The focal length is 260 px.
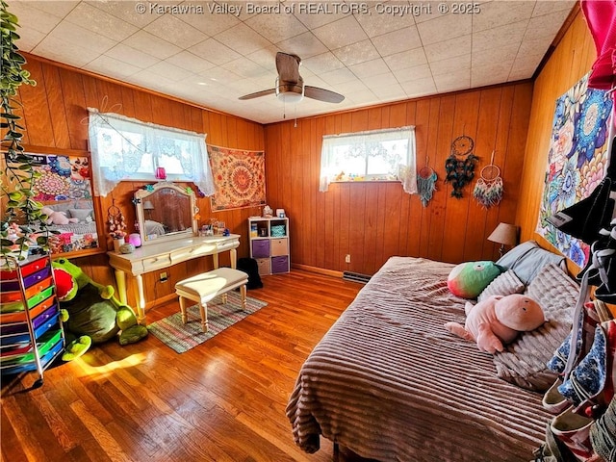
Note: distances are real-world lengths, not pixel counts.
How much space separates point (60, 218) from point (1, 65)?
4.63 feet

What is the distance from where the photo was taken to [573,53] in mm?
1505

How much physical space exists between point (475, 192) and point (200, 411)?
3180 millimetres

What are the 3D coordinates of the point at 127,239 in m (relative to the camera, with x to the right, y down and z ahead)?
(-1.85, 0.08, 2.61)

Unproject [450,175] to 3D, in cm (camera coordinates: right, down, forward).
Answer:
(163, -63, 290)

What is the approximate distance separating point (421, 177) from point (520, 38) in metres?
1.49

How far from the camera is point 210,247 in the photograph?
3.03m

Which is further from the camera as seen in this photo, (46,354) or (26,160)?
(46,354)

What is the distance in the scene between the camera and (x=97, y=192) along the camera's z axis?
93.6 inches

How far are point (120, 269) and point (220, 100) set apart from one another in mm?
2134

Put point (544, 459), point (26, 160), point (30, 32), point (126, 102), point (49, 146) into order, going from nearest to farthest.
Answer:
point (544, 459), point (26, 160), point (30, 32), point (49, 146), point (126, 102)

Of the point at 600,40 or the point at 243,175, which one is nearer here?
the point at 600,40

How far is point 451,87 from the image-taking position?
265 cm

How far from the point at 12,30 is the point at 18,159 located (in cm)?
60

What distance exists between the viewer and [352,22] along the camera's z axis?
1.59 m

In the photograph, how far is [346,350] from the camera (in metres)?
1.24

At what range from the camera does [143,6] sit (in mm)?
1440

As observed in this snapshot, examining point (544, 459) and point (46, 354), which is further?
point (46, 354)

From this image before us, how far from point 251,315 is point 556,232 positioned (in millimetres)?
2571

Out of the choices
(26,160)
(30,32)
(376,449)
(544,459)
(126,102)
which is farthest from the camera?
(126,102)

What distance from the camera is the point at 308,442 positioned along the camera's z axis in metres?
1.17

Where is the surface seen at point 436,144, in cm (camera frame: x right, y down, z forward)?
(149, -100, 297)

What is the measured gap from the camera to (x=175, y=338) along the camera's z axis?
233cm
